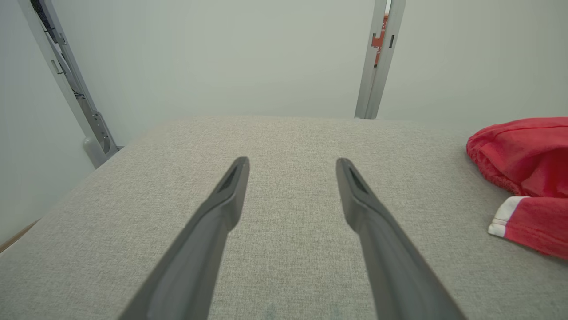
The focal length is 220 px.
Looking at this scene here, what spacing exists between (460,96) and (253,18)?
691 mm

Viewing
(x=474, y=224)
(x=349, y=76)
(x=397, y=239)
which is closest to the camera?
(x=397, y=239)

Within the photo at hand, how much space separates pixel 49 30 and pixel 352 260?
106.5 cm

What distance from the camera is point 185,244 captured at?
0.206 ft

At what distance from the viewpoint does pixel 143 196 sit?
0.859ft

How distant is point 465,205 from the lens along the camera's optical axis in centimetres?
23.7

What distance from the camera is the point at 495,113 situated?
0.699m

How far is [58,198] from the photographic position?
541mm

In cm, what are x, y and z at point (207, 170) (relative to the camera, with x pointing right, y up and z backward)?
(-10.4, -2.4, -29.4)

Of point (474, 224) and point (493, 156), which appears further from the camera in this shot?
point (493, 156)

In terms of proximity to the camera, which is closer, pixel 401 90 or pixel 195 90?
pixel 401 90

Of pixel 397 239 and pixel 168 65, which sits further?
pixel 168 65

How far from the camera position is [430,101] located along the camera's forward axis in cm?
69.6

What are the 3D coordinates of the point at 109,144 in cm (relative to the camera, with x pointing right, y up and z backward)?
(-71.3, 3.6, -86.4)

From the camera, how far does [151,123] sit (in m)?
0.822

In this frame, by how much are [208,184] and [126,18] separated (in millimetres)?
680

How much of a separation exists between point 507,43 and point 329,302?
2.803 ft

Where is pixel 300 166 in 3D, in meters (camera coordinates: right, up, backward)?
(0.023, -0.018, -0.296)

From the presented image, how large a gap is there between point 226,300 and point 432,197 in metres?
0.242

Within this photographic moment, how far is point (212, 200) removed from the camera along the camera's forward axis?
7.8 centimetres

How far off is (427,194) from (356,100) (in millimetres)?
523

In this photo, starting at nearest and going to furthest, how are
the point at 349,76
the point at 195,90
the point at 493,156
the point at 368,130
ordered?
1. the point at 493,156
2. the point at 368,130
3. the point at 349,76
4. the point at 195,90

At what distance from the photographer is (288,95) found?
72.3cm
